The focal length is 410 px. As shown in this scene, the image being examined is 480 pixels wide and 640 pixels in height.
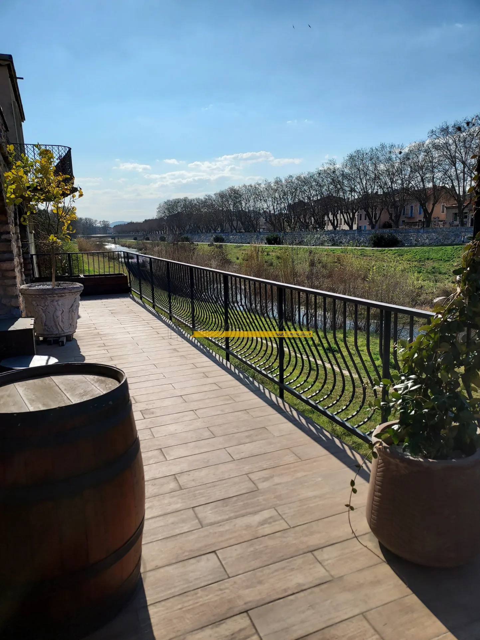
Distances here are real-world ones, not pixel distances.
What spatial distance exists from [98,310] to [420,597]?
7.58m

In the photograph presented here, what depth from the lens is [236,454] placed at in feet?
8.50

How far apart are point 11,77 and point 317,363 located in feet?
38.0

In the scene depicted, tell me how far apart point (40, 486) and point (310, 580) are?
43.0 inches

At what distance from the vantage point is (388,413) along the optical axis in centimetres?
177

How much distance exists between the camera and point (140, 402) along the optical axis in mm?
3465

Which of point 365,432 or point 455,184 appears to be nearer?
point 365,432

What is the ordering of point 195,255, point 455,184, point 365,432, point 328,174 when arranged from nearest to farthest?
point 365,432 → point 195,255 → point 455,184 → point 328,174

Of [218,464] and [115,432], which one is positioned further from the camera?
[218,464]

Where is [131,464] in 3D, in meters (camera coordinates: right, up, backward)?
(-0.35, -0.47, -1.32)

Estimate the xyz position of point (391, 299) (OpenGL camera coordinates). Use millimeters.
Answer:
(3620, 490, -9820)

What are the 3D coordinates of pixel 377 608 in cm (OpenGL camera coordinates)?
(49, -102, -145)

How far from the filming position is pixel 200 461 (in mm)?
2523

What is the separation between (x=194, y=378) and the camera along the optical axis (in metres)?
4.07

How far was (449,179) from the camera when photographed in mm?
39875

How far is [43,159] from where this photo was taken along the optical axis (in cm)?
501

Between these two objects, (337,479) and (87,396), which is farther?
(337,479)

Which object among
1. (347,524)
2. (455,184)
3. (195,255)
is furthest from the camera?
(455,184)

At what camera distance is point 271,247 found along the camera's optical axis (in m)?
15.8

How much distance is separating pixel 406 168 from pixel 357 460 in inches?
1942

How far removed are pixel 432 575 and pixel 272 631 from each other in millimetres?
672

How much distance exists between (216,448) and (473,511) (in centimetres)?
156

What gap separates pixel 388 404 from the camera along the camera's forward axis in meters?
1.65
